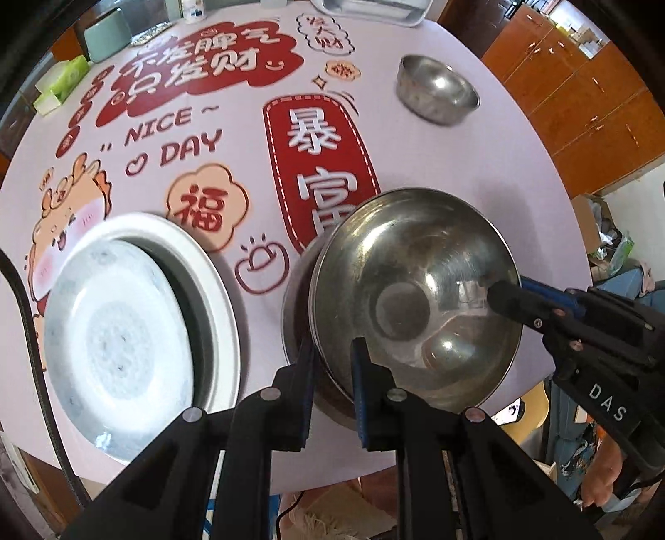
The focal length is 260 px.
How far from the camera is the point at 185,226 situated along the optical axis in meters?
0.19

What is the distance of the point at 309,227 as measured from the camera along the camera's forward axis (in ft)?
0.69

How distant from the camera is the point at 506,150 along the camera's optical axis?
0.29 metres

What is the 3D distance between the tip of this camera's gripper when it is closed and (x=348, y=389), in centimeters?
2.4

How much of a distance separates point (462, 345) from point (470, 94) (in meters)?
0.31

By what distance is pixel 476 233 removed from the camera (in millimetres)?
136

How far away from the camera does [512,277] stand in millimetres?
125

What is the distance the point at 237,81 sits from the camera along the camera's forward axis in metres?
0.23

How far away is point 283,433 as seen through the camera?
0.222 ft

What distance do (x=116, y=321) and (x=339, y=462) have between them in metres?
0.22

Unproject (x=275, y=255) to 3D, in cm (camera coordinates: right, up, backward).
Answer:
(-4.5, 2.1, -20.3)

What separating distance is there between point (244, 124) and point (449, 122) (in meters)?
0.24

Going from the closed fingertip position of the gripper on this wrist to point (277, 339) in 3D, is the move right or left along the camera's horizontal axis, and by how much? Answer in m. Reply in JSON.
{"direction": "left", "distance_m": 0.041}

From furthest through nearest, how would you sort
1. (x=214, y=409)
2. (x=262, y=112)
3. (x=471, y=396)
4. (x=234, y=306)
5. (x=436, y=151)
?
(x=436, y=151), (x=262, y=112), (x=234, y=306), (x=214, y=409), (x=471, y=396)

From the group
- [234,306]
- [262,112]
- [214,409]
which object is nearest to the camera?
[214,409]

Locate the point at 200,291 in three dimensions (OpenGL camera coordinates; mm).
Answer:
(-97, -7, -172)

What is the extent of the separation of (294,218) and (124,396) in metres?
0.23

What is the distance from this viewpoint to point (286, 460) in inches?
6.78

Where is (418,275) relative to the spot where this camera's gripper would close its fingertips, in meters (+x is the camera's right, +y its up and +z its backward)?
(0.059, 0.039, -0.036)

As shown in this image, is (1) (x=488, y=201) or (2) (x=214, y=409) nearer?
(2) (x=214, y=409)

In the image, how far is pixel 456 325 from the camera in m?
0.16

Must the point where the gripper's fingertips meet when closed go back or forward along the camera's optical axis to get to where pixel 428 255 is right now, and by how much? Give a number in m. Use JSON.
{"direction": "forward", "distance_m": 0.028}

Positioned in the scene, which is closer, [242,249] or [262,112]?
[242,249]

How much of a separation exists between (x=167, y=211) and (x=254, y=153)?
0.10 metres

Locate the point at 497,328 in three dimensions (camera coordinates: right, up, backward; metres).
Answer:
(0.103, -0.029, -0.133)

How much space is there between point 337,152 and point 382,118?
8.6 cm

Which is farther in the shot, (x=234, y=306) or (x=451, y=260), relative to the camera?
(x=234, y=306)
